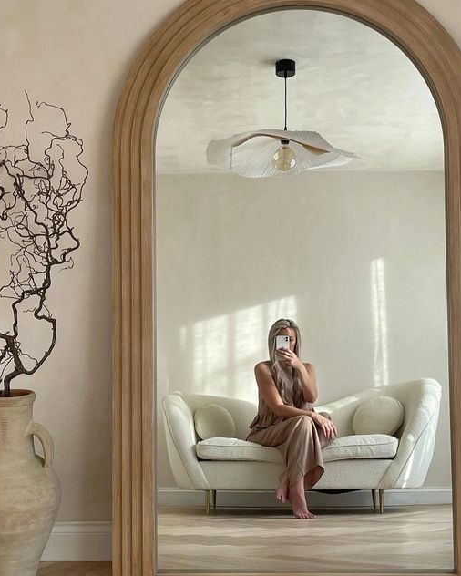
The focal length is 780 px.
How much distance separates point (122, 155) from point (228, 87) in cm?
43

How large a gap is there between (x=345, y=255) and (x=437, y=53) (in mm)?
763

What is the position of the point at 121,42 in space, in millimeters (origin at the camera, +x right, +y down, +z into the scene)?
(-389, -878, 2762)

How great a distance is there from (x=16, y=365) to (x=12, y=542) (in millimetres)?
545

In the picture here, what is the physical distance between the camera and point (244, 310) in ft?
8.61

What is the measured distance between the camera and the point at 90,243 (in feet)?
9.14

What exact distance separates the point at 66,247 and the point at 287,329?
2.79 ft

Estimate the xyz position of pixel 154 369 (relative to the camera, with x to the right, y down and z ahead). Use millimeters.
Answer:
(-257, 275, 2641)

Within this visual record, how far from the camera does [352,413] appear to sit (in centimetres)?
257

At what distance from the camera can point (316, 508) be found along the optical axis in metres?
2.57

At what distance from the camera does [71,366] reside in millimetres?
2802

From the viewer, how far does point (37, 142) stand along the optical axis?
2.79m

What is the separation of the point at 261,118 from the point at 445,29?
2.37ft

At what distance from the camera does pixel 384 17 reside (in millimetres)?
2630

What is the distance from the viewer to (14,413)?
8.11 ft

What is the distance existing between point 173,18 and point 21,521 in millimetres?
1734

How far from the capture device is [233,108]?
2645 mm

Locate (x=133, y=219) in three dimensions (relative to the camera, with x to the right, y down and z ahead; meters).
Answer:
(-0.33, -0.24, 2.65)
